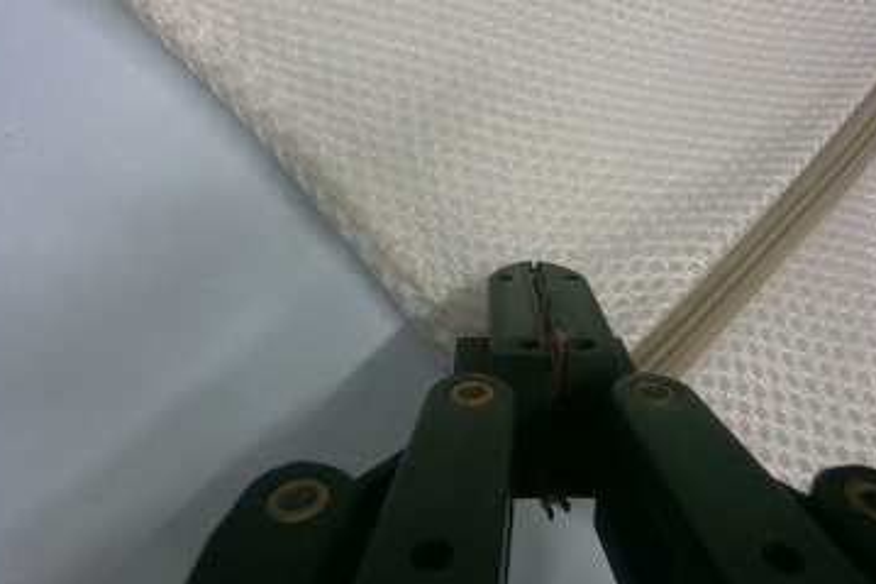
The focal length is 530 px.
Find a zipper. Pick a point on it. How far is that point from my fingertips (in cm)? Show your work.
Where the fingertips would meet: pixel (528, 328), depth ~ 11.4 cm
Zipper: pixel (821, 157), depth ~ 14.0 cm
Forward = object depth - fingertip depth = 14.0 - 11.4 = 2.6 cm
Right of the fingertips ~ 8.1 cm
Down from the fingertips ~ -4.4 cm
Straight-line distance = sqrt(forward**2 + right**2 + down**2) = sqrt(2.6**2 + 8.1**2 + (-4.4)**2) = 9.6 cm
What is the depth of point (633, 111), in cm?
13.2
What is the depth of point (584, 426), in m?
0.076
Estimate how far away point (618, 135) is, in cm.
12.9
